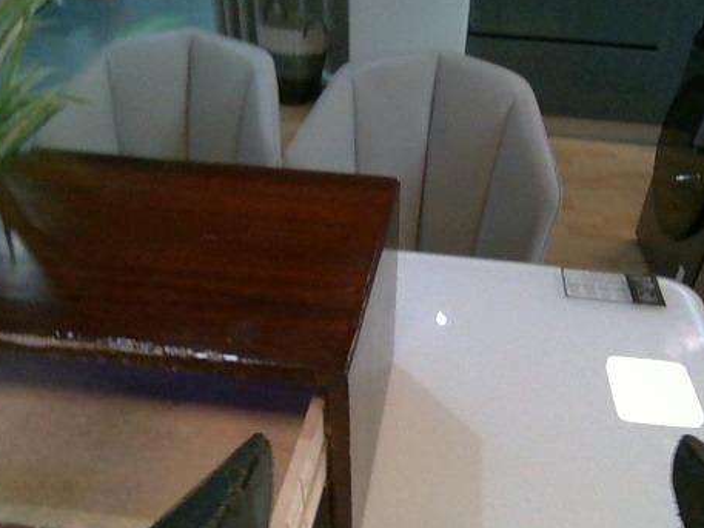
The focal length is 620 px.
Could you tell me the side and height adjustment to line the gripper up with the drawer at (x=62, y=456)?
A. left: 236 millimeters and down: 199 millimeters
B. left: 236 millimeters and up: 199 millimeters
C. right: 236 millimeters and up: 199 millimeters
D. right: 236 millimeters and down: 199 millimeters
A
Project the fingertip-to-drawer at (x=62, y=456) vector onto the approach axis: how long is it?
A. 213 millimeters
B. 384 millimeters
A
